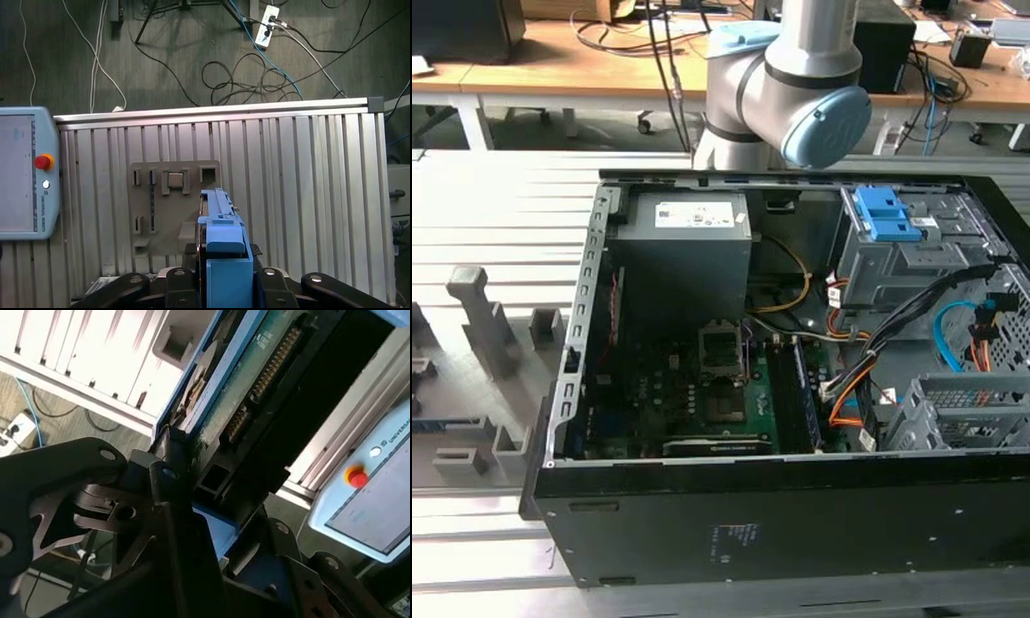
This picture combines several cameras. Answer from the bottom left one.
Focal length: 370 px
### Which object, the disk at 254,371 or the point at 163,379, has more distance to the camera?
point at 163,379

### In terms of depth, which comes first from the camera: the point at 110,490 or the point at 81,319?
point at 110,490

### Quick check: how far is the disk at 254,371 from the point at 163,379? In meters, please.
0.490

